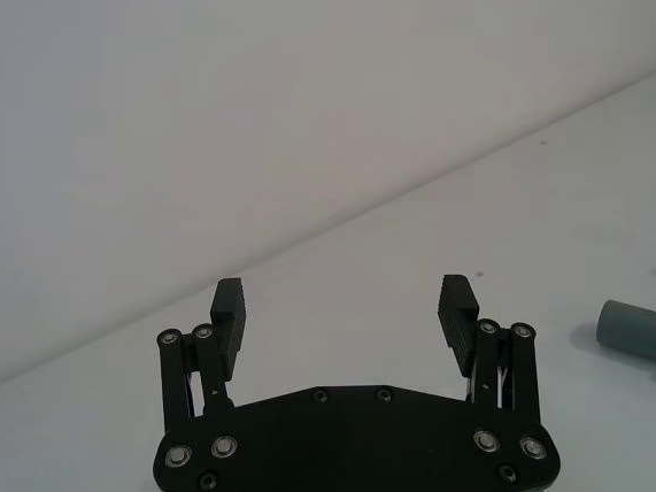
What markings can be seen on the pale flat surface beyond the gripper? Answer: A few small dark spots
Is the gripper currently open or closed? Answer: The gripper is open.
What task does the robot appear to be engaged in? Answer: Possibly preparing to grasp an object
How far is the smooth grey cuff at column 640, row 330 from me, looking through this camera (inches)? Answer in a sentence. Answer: The depth is 9.6 in.
